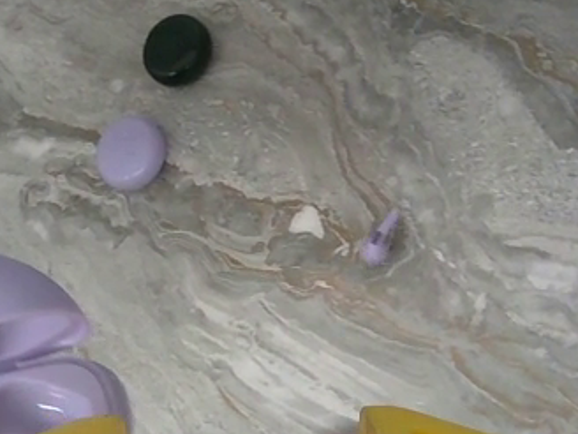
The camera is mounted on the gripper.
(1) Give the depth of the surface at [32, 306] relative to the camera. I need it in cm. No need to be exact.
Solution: 10 centimeters or so.
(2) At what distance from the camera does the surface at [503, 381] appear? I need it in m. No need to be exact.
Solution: 0.35 meters, roughly.
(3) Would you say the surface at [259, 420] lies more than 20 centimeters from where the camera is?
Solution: yes
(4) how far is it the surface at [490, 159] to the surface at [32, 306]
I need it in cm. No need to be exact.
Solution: 31 centimeters or so.
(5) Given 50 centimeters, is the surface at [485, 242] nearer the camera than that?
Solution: yes
